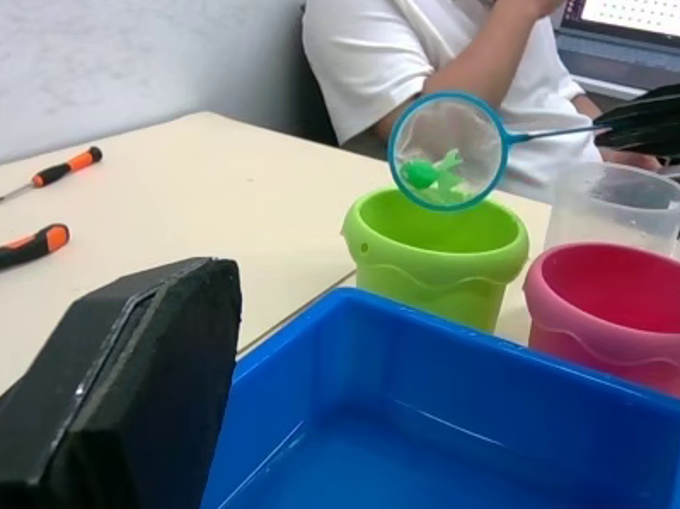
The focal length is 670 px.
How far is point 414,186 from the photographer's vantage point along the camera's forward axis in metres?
0.415

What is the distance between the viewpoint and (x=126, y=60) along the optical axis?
804mm

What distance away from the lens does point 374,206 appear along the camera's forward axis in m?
0.430

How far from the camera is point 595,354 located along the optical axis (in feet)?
1.020

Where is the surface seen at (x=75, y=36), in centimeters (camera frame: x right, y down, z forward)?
(-27.3, -22.6, 74.8)

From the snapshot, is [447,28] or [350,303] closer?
[350,303]

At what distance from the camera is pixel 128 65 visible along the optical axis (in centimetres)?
80.5

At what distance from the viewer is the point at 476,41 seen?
0.871 meters

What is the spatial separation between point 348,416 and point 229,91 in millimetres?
666

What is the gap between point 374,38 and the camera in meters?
0.875

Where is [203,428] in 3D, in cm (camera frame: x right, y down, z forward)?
(-1.7, 2.1, 8.2)

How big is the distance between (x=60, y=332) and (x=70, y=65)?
75.4 centimetres

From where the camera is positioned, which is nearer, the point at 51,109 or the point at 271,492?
the point at 271,492

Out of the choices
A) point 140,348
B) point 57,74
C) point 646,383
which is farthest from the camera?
point 57,74

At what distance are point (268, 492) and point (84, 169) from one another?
0.496 meters

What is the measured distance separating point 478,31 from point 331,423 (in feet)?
2.384

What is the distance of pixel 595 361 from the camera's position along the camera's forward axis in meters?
0.312

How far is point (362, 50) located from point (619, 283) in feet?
1.915

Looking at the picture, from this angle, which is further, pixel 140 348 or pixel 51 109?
pixel 51 109

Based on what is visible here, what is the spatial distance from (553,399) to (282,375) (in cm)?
12.8

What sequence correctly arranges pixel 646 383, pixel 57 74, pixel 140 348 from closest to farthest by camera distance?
pixel 140 348 → pixel 646 383 → pixel 57 74

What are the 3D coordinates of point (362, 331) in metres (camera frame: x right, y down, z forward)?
(0.012, 0.040, 0.345)

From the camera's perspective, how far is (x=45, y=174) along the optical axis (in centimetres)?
65.4
